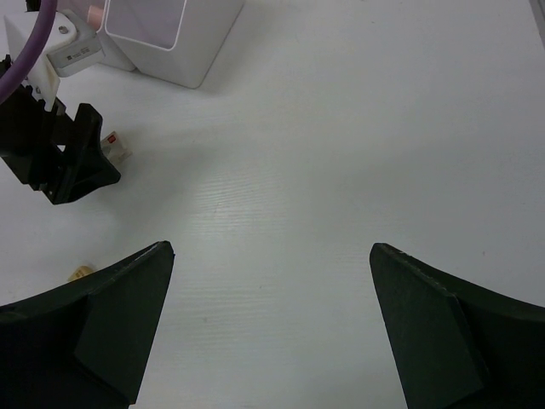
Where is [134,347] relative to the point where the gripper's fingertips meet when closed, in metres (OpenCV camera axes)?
(-0.045, 0.027, -0.039)

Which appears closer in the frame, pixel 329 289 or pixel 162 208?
pixel 329 289

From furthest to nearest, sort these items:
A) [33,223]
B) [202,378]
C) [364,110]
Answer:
[33,223] → [364,110] → [202,378]

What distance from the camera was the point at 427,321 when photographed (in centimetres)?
9.4

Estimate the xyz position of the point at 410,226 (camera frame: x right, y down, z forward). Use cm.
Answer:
(13.5, 2.2, 31.8)

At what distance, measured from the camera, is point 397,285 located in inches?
4.57

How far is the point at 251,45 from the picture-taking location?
0.41 meters

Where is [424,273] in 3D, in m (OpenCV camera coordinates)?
(0.047, 0.021, 0.102)

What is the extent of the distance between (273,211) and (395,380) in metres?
0.19

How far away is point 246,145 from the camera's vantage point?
1.216ft

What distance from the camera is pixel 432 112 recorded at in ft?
1.13

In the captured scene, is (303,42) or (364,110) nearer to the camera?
(364,110)

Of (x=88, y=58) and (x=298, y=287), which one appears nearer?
(x=88, y=58)

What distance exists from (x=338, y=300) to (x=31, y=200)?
37.3 centimetres

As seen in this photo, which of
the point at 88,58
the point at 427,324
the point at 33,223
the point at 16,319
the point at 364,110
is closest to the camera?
the point at 16,319

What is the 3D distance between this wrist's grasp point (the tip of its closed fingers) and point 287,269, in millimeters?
184

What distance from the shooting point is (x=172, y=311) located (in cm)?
33.5

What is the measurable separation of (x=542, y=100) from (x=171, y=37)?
40.7 cm

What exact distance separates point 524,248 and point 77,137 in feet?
1.34

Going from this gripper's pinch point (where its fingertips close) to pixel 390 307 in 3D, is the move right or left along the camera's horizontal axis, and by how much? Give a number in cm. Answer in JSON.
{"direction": "right", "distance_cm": 4.5}

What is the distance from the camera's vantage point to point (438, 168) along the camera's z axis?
329mm

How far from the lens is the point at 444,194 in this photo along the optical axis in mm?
321

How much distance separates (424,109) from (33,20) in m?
0.35

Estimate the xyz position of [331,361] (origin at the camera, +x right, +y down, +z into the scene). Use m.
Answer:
(0.056, 0.142, 0.299)

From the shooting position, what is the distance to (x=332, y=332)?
1.001 ft

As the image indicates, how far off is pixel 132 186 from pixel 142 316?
0.958 feet

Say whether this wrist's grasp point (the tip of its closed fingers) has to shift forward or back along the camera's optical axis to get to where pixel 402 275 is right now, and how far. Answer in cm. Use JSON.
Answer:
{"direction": "back", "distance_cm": 3.7}
